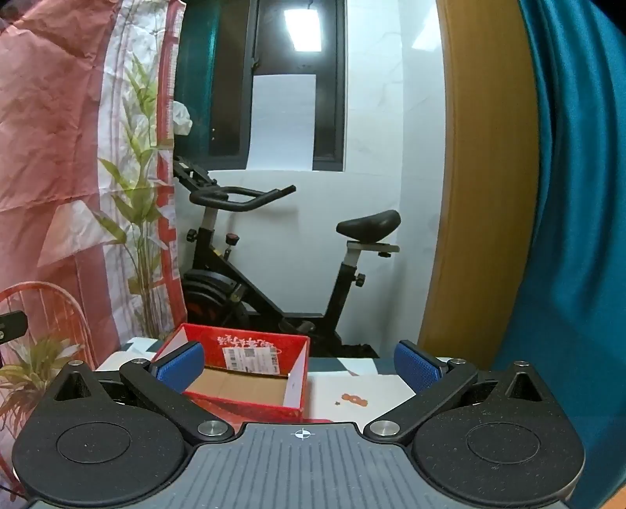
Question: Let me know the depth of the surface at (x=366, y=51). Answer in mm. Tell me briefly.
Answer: That's 1038 mm.

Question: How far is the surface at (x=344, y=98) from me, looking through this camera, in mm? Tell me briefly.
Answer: The surface at (x=344, y=98) sits about 1187 mm away.

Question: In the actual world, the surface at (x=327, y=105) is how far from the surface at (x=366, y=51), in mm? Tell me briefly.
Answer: 352 mm

